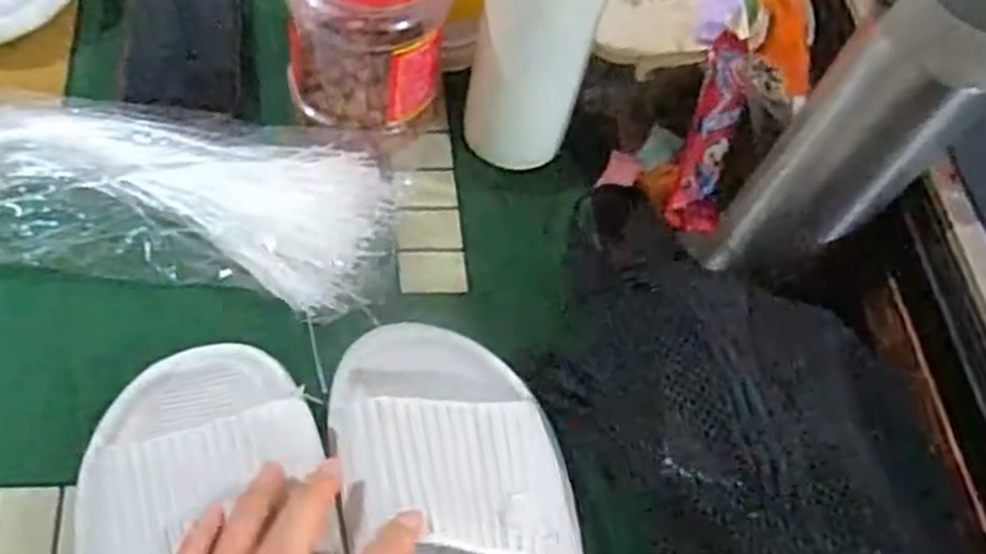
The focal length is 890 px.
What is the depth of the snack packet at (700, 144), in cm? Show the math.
Edges: (741, 37), (684, 234)
True size ≈ 12.1 cm
Size in the image = sqrt((741 - 684)^2 + (234 - 37)^2) = 205 px
Depth = focal length * true size / size in the image = 890 * 12.1 / 205 = 52.5 cm
